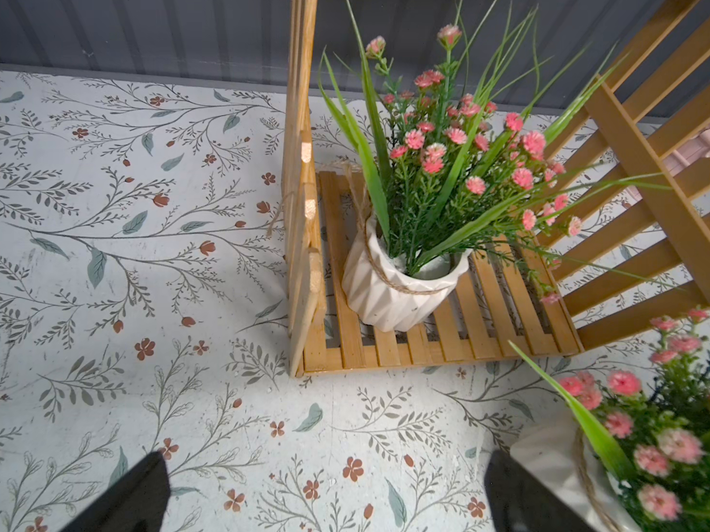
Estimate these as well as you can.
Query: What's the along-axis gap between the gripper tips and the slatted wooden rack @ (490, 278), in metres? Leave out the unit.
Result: 0.242
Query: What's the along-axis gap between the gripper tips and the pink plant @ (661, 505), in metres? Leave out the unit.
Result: 0.029
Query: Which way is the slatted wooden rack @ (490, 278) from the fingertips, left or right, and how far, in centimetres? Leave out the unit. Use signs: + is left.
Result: -17.4
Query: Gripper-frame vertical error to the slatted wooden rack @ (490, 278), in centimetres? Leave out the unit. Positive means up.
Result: -6.1
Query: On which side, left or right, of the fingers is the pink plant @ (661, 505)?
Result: right
